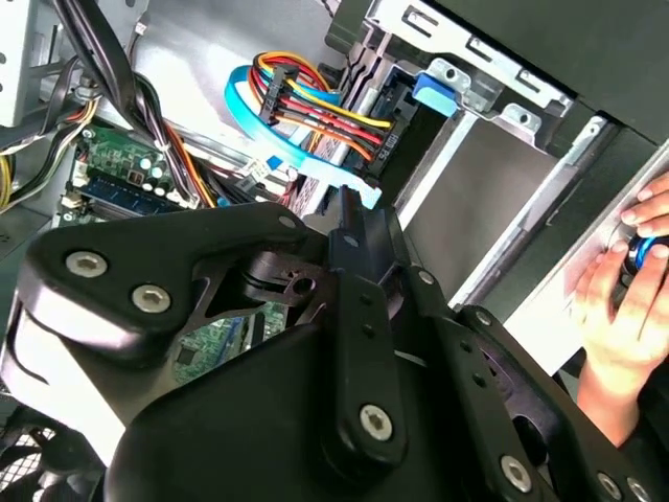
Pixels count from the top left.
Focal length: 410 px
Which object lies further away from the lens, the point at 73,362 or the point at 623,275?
The point at 623,275.
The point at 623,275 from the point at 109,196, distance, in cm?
43.6 centimetres.
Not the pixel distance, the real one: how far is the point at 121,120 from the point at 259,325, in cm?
18.5 centimetres.
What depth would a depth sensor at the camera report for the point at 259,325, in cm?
33.7 centimetres.
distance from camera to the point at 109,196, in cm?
29.1 centimetres.
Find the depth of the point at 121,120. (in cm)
29.7 centimetres.
